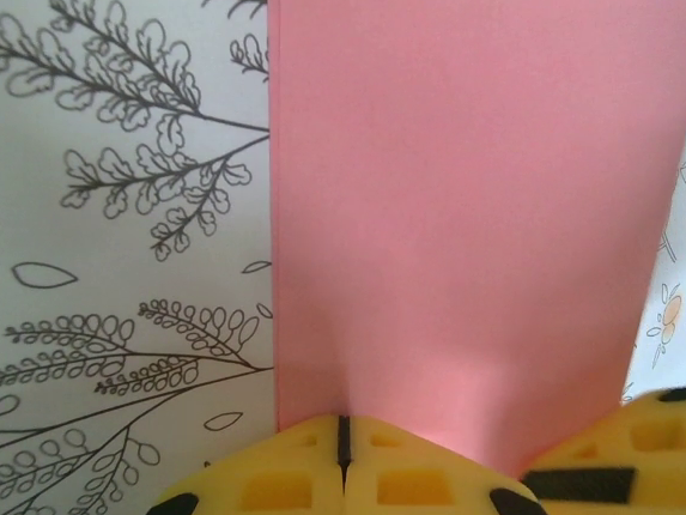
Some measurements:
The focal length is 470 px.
The paper @ <474, 195> is how far from the camera? Roughly is fine.
roughly 97 mm

The spot at pixel <14, 500> is how far from the camera? Roughly is fine.
roughly 63 mm

The spot at pixel <623, 203> is how far from the camera? Roughly is fine.
roughly 130 mm

The spot at pixel <609, 367> is how far from the camera? Roughly is fine.
roughly 153 mm

The spot at pixel <108, 454> is how far from the camera? Roughly is fine.
roughly 69 mm

The spot at pixel <335, 343> is how far from the camera? Roughly is fine.
roughly 87 mm

How far off is the paper @ <474, 195> from the spot at pixel <335, 343>? Roughly is fine.
roughly 42 mm

